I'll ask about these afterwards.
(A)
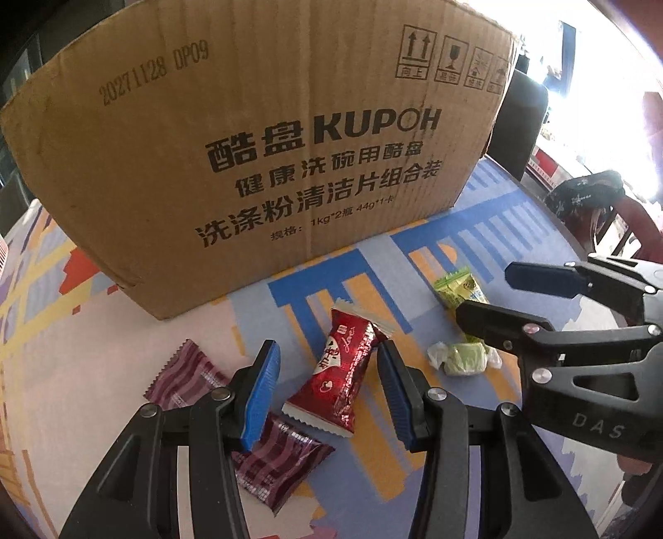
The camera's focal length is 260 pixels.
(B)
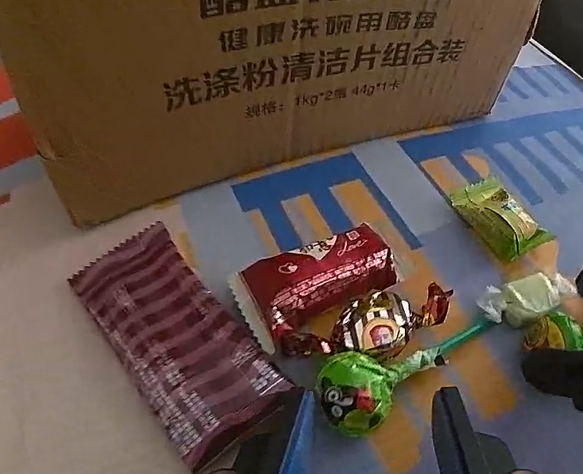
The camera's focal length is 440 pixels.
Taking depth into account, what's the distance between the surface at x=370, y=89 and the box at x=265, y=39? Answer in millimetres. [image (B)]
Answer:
About 60 millimetres
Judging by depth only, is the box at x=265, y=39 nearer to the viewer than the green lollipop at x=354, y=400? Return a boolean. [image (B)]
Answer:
False
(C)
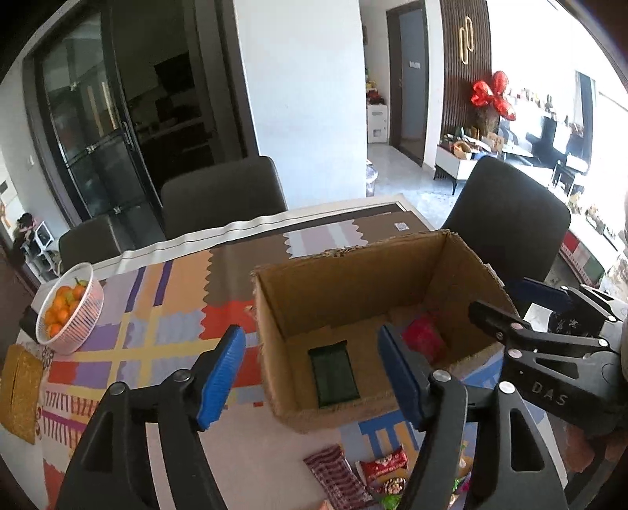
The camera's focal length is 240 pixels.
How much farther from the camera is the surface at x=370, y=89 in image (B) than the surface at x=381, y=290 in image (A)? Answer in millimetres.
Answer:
38 millimetres
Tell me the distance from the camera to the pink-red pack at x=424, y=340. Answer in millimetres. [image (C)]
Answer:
About 277 millimetres
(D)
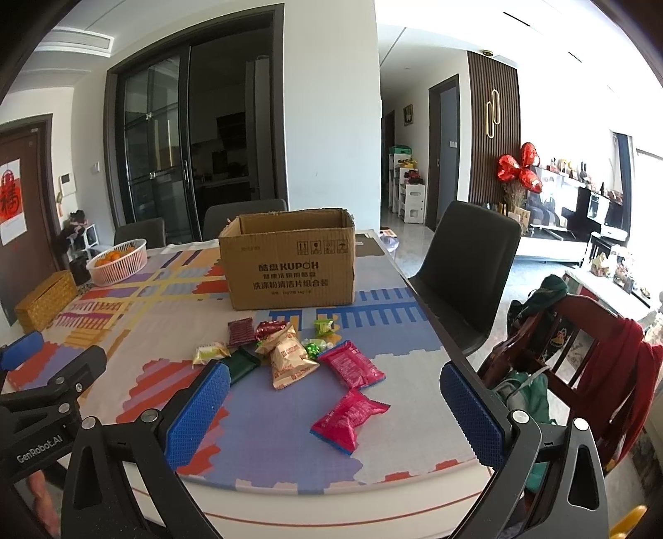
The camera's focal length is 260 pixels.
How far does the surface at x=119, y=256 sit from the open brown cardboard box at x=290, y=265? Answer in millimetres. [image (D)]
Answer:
About 680 millimetres
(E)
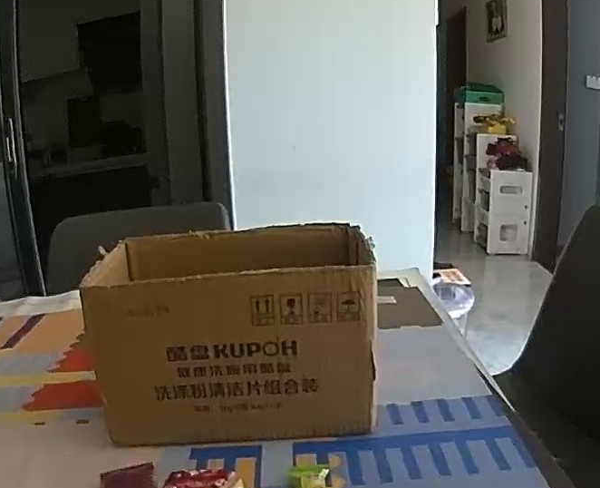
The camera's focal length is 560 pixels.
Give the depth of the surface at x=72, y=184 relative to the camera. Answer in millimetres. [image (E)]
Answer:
About 3647 millimetres
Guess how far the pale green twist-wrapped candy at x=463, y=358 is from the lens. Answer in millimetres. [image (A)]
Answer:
About 117 millimetres
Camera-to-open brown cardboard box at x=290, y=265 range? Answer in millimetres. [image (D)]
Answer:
About 428 millimetres
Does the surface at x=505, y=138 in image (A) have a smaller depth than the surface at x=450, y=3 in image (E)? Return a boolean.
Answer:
True
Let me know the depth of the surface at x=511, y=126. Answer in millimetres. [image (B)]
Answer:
About 237 millimetres
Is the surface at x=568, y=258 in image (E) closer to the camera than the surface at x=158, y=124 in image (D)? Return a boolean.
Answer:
True
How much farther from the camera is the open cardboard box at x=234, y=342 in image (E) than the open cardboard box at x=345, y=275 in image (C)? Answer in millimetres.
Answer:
159 millimetres
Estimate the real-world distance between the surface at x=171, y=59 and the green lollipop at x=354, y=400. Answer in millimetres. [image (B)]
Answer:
About 125 millimetres
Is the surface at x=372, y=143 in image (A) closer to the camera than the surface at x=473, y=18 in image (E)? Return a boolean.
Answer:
True
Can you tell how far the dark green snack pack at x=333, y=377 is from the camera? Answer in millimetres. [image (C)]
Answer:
About 277 millimetres
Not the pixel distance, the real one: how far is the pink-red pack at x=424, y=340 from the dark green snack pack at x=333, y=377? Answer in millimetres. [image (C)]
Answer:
About 127 millimetres
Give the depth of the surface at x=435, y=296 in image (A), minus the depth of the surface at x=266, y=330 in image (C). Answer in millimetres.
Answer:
-63 millimetres
